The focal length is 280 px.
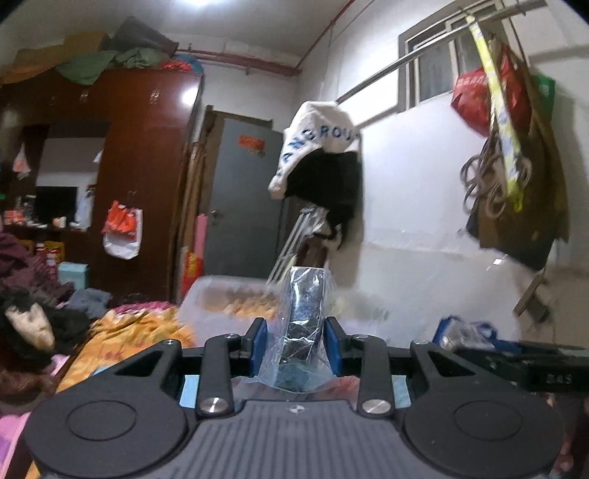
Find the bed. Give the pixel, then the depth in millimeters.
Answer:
(124, 331), 910 millimeters

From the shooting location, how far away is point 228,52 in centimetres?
238.9

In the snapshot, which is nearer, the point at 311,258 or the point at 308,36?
the point at 311,258

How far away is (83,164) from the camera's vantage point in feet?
6.946

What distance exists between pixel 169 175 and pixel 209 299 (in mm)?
2113

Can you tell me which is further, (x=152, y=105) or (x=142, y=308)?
(x=152, y=105)

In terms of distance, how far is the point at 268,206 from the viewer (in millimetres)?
2763

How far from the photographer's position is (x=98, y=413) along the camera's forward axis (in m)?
0.047

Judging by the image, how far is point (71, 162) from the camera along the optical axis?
2057mm

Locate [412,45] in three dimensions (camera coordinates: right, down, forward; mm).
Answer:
(658, -1209, 1069)

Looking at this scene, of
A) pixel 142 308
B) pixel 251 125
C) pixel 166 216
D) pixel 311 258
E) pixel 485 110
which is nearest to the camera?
pixel 485 110

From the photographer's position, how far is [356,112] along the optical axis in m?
1.526

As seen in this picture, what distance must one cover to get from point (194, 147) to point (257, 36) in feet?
4.861

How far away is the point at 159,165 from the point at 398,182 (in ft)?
6.288

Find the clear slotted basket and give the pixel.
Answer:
(221,306)

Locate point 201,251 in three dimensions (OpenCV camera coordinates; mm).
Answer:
(-918, -97, 2594)

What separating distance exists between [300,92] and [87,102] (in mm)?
2237

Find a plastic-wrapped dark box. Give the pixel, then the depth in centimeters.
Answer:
(304, 328), 14.0 centimeters

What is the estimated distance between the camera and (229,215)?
262.6cm

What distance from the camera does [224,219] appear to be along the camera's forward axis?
8.566ft
